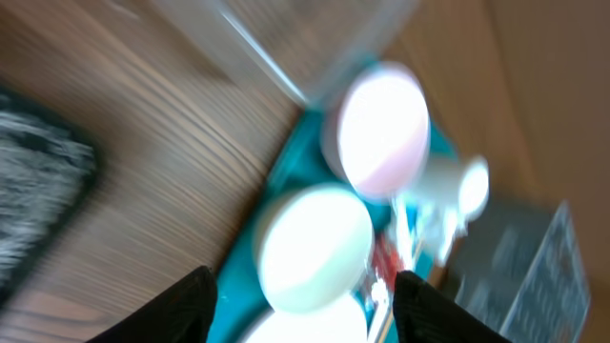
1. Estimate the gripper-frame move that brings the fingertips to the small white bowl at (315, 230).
Right 0.9 centimetres / down 11.5 centimetres / forward 18.1 centimetres
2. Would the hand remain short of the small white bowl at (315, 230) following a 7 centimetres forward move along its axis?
Yes
